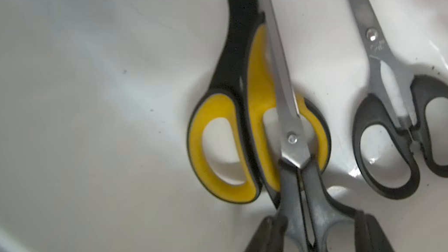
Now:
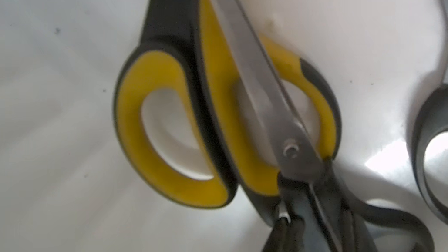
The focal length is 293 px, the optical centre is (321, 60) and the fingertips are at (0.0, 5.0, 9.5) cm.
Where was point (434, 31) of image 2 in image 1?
[361, 62]
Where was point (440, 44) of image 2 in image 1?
[365, 68]
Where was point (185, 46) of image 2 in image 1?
[234, 90]
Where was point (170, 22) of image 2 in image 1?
[227, 74]
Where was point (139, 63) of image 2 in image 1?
[206, 102]
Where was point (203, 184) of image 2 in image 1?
[238, 187]
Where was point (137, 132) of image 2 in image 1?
[199, 152]
